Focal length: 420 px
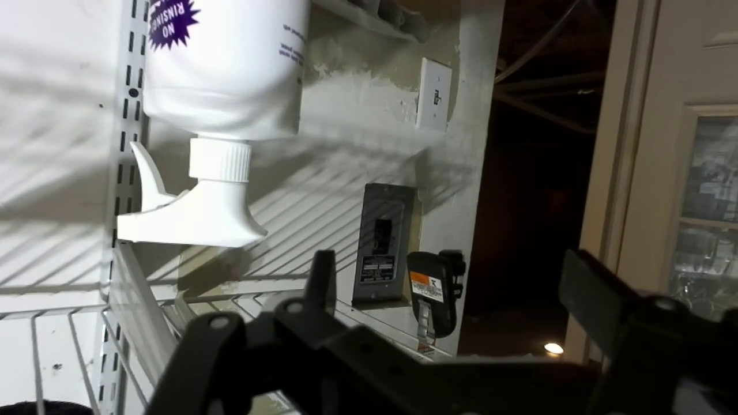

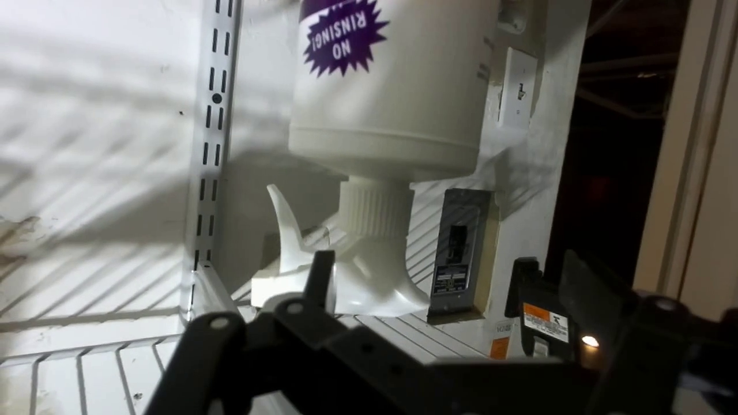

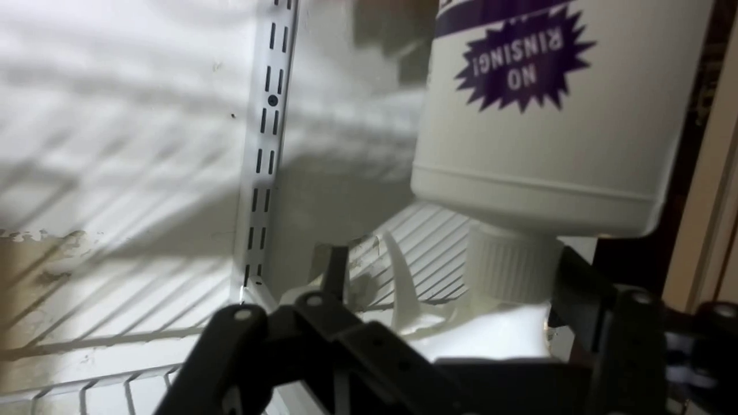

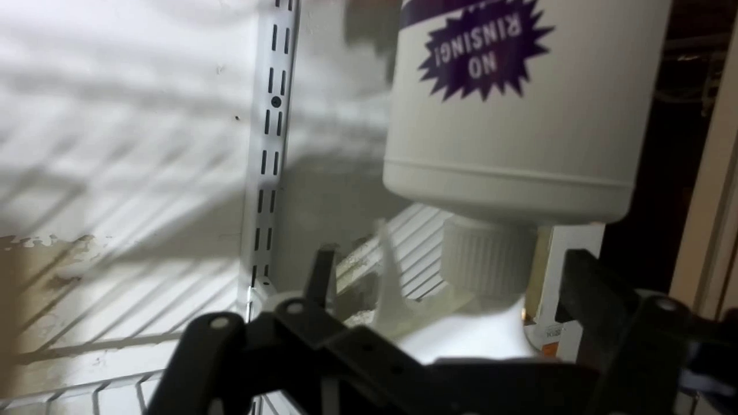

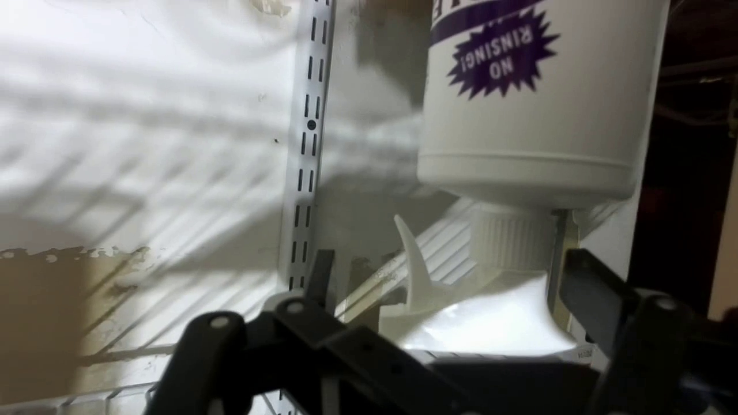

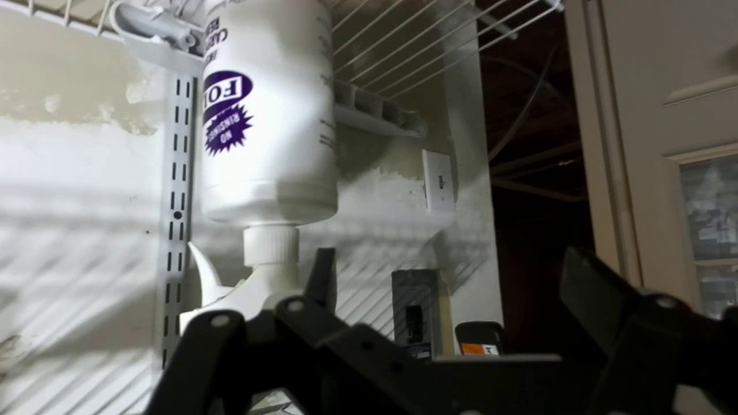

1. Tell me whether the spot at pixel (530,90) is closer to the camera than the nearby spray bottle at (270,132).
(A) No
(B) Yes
A
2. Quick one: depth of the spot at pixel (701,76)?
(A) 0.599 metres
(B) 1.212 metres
B
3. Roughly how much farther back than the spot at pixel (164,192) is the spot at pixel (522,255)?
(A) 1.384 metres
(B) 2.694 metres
B
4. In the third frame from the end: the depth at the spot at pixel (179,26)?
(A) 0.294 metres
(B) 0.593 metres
A
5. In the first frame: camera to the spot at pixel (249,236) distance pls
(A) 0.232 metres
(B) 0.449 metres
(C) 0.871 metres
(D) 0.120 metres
A
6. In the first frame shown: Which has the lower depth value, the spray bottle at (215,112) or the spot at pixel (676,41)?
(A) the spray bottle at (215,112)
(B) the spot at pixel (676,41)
A
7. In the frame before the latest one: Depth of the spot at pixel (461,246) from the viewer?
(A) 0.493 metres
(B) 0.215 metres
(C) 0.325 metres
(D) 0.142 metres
A
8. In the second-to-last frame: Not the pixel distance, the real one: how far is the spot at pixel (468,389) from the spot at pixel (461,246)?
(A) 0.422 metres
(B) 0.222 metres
A
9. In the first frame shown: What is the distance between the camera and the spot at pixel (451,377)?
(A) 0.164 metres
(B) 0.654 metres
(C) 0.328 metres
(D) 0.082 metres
D
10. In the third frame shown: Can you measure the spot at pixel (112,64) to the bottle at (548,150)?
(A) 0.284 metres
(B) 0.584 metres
A
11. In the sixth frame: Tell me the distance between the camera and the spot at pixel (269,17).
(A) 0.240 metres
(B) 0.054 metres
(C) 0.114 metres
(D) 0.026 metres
A
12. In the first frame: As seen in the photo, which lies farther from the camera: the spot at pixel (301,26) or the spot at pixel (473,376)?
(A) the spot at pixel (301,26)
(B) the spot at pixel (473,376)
A
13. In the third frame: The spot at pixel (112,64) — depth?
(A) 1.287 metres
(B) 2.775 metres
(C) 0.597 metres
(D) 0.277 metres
D
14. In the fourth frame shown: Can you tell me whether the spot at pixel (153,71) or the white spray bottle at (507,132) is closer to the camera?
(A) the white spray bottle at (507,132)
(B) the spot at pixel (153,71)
A
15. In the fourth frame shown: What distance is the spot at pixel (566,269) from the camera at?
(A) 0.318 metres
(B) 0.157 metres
B
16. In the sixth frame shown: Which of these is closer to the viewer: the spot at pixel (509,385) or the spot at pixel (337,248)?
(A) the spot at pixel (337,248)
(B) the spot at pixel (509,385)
B
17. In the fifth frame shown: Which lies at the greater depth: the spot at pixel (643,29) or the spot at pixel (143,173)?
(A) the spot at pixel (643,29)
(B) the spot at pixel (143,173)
B
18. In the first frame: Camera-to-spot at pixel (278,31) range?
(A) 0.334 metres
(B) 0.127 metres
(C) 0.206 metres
C
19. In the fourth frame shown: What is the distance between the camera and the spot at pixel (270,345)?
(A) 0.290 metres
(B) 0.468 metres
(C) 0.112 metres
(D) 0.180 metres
C
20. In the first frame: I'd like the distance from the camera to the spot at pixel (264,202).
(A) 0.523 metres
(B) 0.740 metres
A
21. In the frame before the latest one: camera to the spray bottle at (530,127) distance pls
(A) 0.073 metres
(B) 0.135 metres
B
